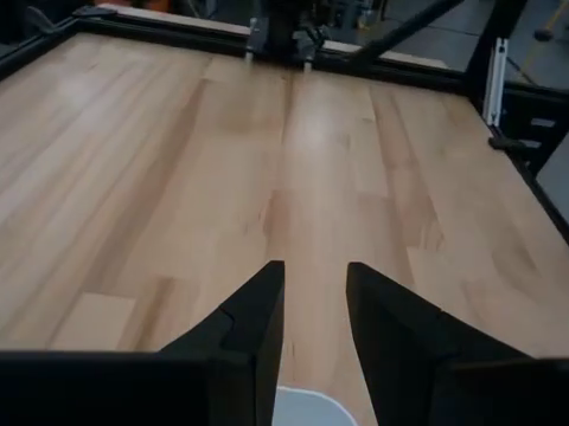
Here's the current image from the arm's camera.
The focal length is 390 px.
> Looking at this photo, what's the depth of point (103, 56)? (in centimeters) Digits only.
62.5
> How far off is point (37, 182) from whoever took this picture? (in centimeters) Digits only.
38.0
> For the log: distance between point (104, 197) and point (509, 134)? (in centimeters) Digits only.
73.1
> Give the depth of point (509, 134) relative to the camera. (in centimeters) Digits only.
74.5
